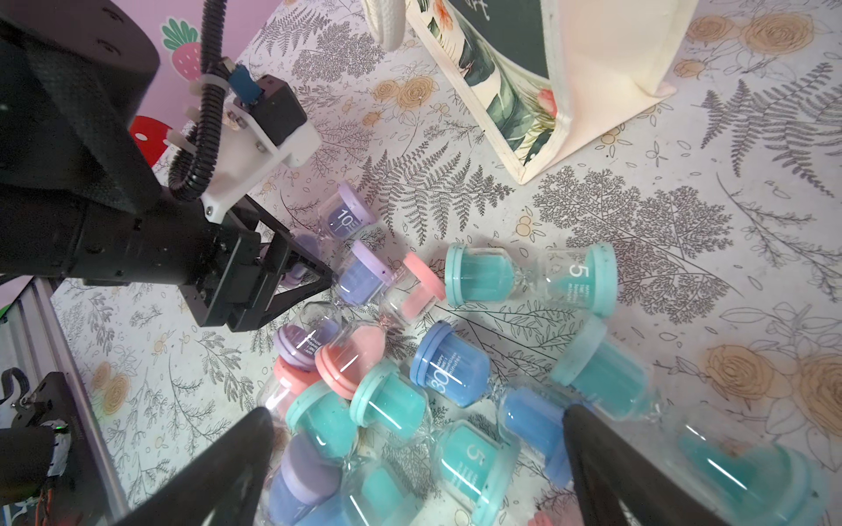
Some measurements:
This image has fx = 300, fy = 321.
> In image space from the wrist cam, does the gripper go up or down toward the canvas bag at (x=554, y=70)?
up
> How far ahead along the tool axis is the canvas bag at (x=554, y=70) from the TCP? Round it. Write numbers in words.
fourteen centimetres
